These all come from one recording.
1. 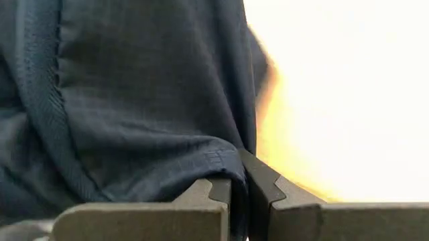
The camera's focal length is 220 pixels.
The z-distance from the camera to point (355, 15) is 10.3 inches.
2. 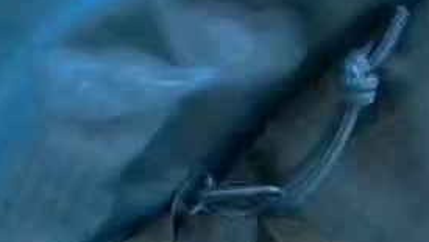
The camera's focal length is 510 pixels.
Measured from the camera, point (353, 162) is 4.2 inches away.
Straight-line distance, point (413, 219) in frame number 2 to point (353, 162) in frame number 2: 0.8 inches.
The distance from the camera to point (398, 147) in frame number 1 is 7.8 inches.
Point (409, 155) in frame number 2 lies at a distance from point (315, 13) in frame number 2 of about 1.4 inches.
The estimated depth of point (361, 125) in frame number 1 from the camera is 8.8 inches.
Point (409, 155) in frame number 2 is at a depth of 4.2 inches.
